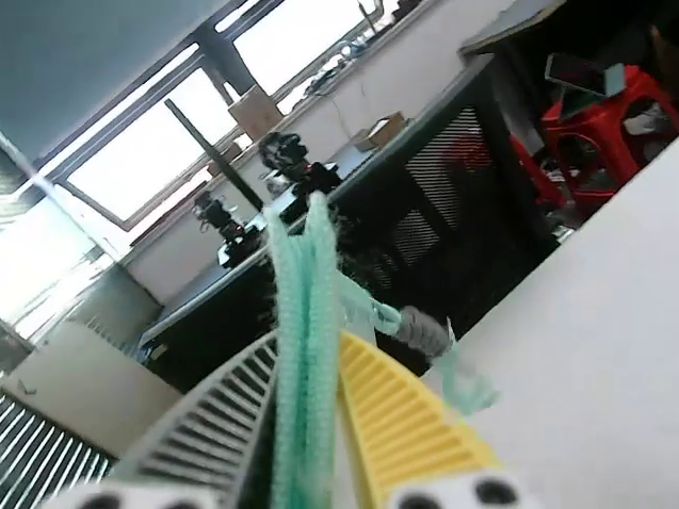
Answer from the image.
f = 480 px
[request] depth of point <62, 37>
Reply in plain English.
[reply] Somewhere near 1425mm.
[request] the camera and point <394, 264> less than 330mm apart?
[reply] nope
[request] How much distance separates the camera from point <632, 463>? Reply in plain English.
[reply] It's 281mm away.
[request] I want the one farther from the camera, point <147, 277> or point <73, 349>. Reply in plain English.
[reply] Looks like point <147, 277>.
